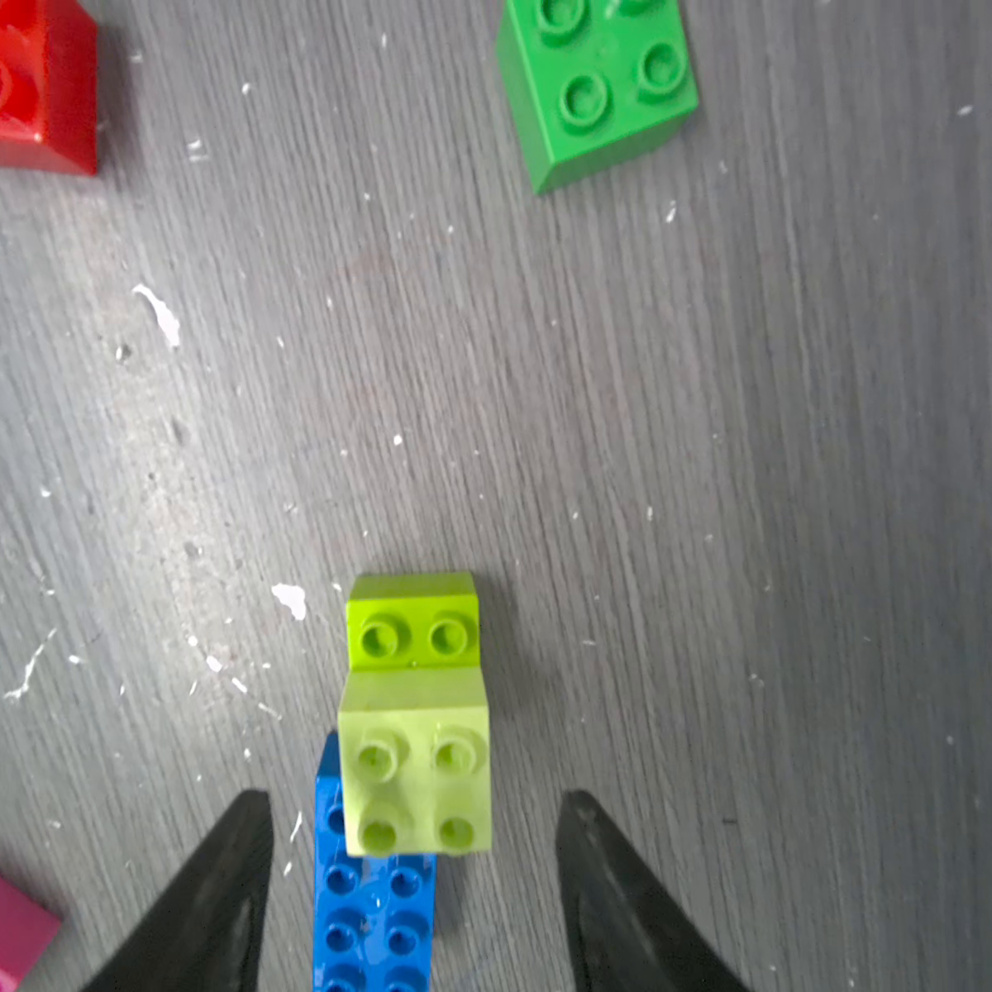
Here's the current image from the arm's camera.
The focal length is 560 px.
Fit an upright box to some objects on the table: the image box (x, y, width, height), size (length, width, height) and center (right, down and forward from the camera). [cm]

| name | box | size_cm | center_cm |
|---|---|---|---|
| lime green toy block | [346, 573, 134, 97] | [3.0, 1.8, 2.3] | [-2.0, 2.7, 13.7] |

